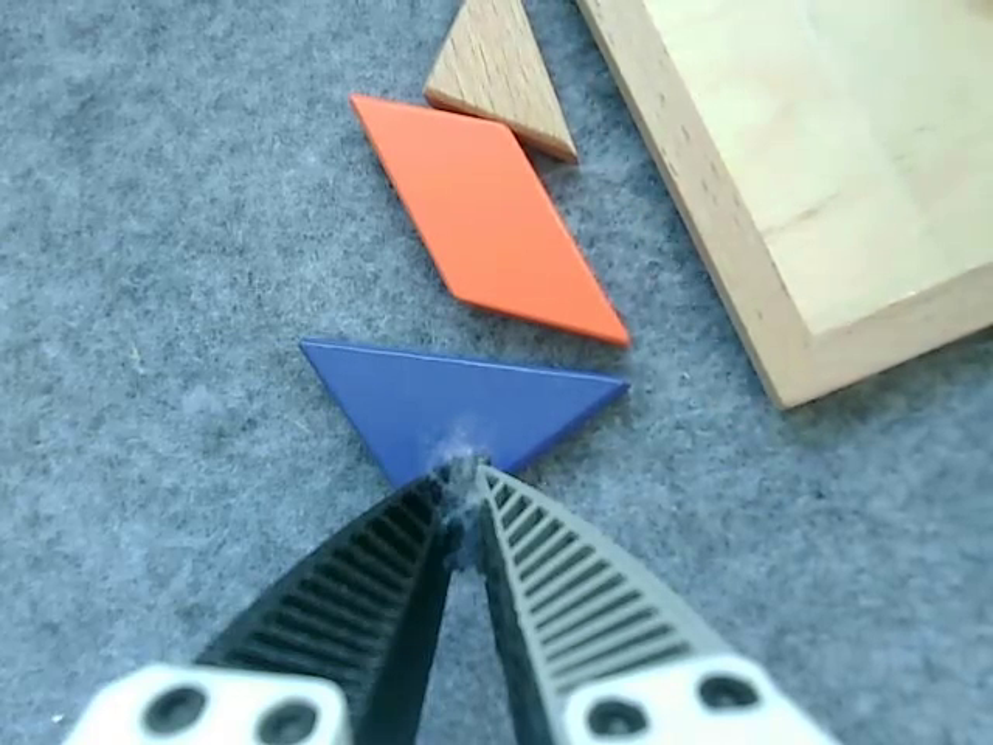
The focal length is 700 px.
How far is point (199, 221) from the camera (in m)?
0.16
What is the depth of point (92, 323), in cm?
16.1
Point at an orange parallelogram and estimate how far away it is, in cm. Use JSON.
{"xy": [494, 233], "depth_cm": 13.5}
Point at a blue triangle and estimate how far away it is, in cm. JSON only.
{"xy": [422, 410], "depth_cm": 13.4}
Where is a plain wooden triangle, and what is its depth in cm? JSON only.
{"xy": [491, 73], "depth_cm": 13.8}
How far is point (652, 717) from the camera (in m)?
0.07
